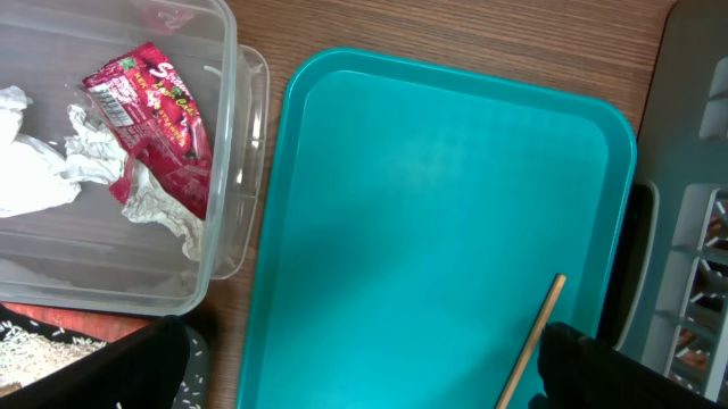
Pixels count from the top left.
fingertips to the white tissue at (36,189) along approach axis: 7.2 inches.
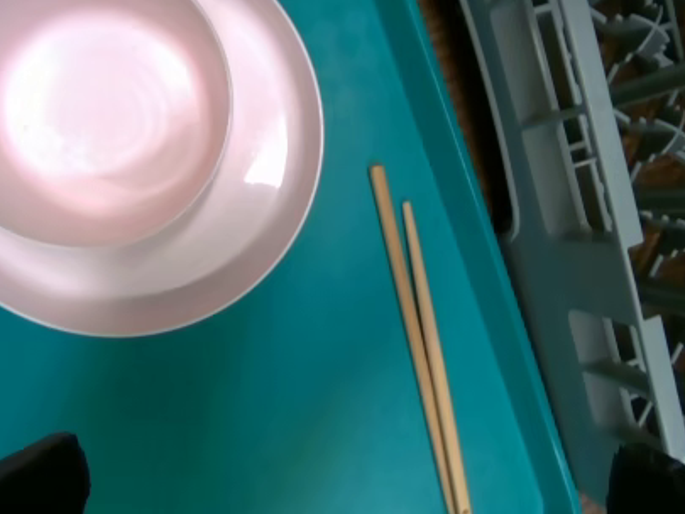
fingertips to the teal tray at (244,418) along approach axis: 6.0 inches.
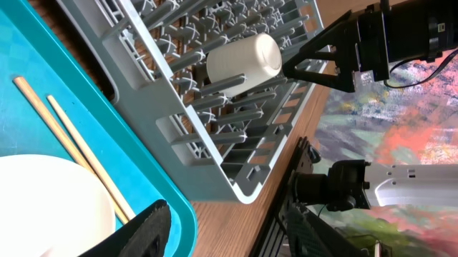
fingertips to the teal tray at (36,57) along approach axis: 5.6 inches.
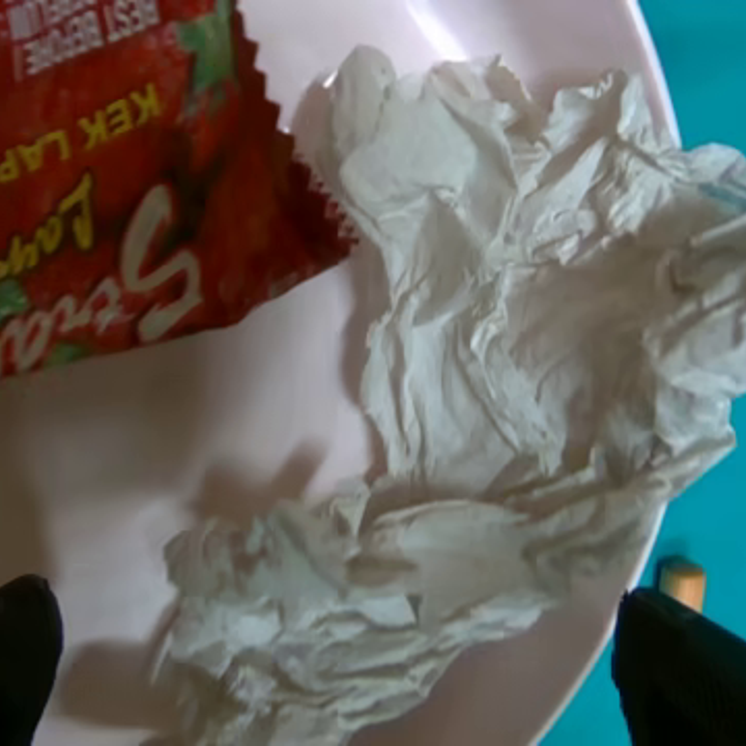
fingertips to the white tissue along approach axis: 0.4 inches.
